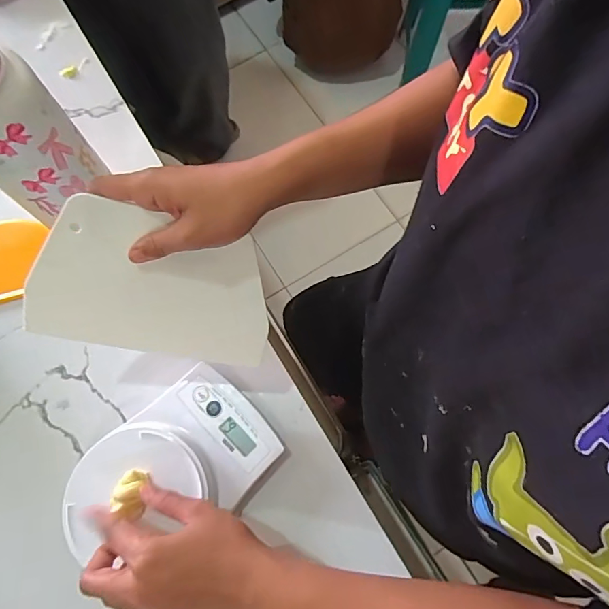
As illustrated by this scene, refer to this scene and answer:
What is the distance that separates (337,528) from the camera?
423mm

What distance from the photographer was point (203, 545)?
1.075 feet

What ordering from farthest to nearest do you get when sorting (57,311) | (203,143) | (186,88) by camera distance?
(203,143) > (186,88) > (57,311)

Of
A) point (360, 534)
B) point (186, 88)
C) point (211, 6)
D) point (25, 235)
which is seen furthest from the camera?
point (186, 88)

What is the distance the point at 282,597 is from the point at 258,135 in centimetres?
155.1

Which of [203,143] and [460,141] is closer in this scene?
[460,141]

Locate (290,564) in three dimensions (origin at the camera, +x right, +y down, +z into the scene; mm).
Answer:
(-10, 181, 323)

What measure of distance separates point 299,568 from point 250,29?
1.80m

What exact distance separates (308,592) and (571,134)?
1.001 feet

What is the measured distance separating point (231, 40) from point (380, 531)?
5.624ft

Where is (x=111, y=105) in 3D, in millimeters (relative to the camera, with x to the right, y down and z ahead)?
(-239, -247, 585)

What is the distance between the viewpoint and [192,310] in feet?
1.23

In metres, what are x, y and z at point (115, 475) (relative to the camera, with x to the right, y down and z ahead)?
(-0.164, 0.148, 0.404)

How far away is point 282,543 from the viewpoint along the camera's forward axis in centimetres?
42.2

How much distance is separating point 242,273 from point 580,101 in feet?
0.83

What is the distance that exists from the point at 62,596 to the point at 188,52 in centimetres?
107.6

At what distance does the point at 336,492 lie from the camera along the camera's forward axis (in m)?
0.44

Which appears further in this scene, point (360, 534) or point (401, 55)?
point (401, 55)

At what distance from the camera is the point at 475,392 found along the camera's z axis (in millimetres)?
217

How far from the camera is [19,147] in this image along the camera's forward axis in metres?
0.37

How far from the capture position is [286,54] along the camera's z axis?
1603 millimetres

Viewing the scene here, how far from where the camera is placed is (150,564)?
31.6cm

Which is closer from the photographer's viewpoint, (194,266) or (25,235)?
(194,266)
